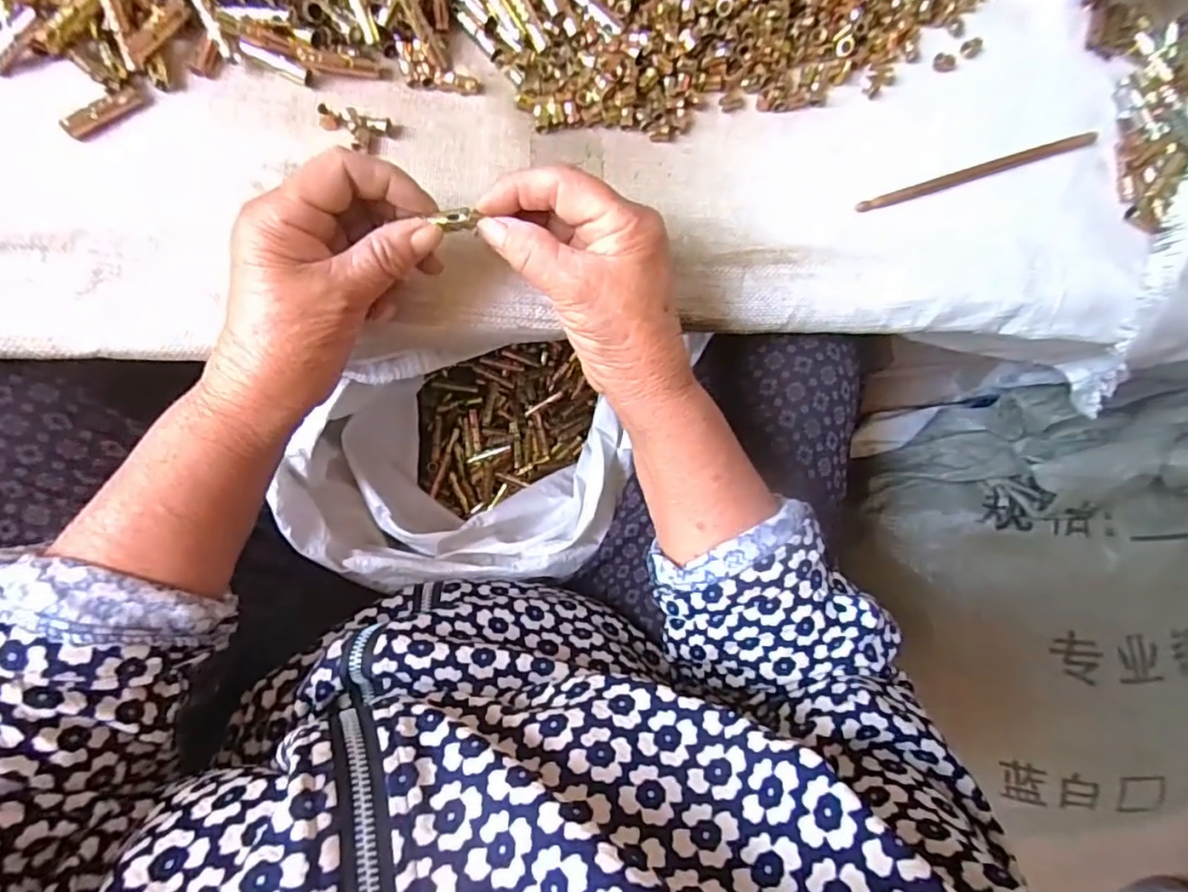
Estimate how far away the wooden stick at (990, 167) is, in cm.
37.2
